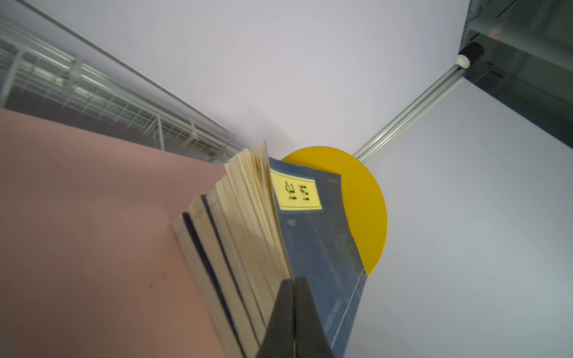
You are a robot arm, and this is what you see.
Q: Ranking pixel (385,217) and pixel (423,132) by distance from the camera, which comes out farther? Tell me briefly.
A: In this photo, of pixel (385,217) and pixel (423,132), the more distant one is pixel (423,132).
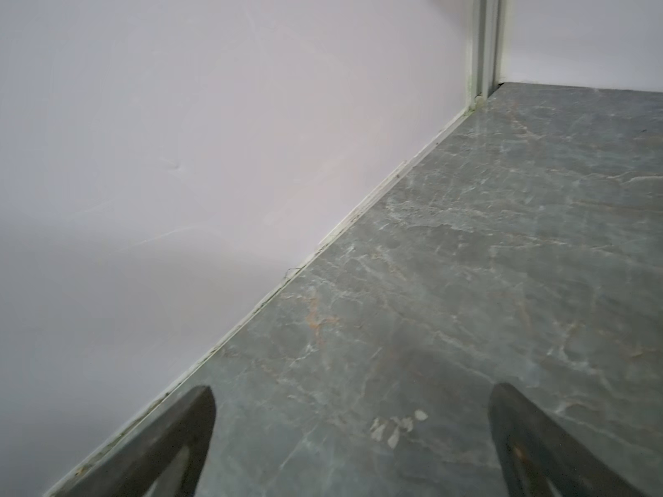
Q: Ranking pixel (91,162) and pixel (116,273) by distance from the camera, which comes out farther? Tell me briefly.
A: In this photo, of pixel (91,162) and pixel (116,273), the more distant one is pixel (116,273).
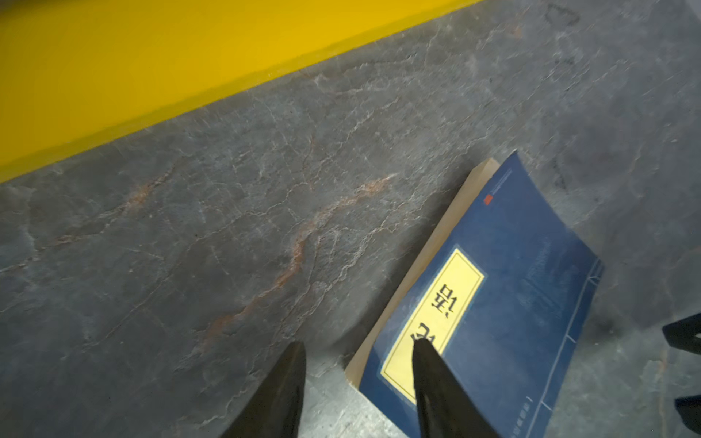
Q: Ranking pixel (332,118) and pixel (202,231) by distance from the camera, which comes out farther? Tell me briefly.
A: In this photo, of pixel (332,118) and pixel (202,231), the more distant one is pixel (332,118).
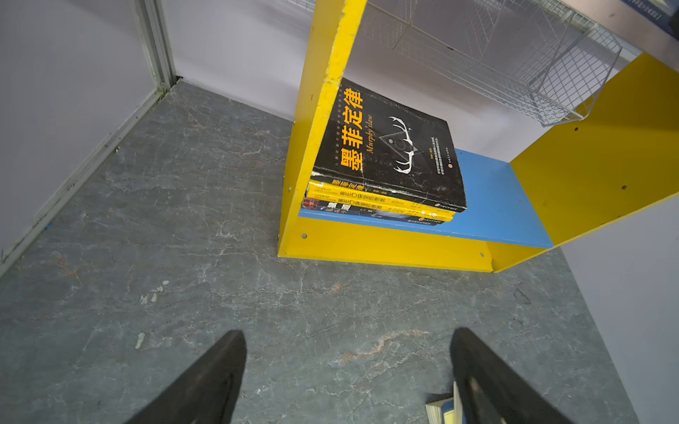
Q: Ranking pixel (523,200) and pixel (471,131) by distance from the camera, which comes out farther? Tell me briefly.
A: In this photo, of pixel (523,200) and pixel (471,131), the more distant one is pixel (471,131).
